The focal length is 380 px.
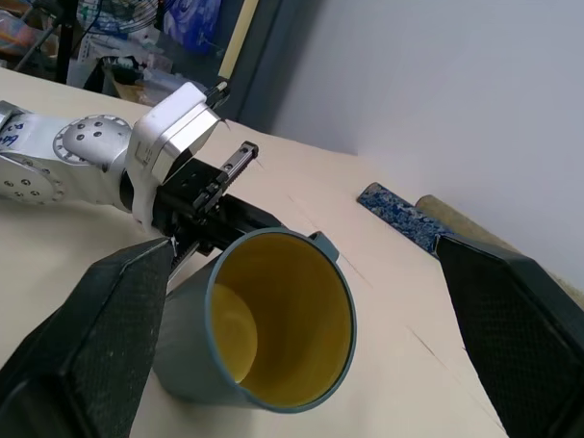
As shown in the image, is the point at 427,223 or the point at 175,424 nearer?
the point at 175,424

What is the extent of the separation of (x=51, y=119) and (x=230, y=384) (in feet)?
0.77

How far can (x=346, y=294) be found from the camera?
186mm

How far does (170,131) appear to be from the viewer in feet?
0.61

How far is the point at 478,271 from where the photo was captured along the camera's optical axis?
81 millimetres

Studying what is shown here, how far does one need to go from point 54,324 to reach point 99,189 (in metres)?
0.23

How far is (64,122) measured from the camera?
0.27 m

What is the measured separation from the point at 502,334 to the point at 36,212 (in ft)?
1.10

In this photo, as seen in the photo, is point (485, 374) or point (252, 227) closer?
point (485, 374)

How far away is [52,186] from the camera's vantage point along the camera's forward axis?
0.26 m

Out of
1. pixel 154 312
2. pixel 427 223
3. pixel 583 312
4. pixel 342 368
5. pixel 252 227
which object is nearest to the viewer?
pixel 583 312

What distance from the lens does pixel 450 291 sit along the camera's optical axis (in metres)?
0.10

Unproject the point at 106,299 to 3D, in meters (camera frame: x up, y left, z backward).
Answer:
(-0.014, 0.032, -0.065)

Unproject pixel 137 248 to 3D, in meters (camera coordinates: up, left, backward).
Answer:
(-0.007, 0.034, -0.083)

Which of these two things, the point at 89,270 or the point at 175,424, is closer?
the point at 89,270

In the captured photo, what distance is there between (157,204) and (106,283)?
179mm

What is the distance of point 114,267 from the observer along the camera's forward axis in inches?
2.84

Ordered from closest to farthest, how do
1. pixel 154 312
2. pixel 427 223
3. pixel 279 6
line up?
pixel 154 312, pixel 427 223, pixel 279 6

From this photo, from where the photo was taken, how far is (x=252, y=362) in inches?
8.96

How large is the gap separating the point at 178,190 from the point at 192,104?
0.196 feet

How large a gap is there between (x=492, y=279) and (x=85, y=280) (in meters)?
0.08

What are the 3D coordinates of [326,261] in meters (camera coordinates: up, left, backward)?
(-0.021, -0.017, -0.191)

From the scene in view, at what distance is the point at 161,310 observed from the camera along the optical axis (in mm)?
92
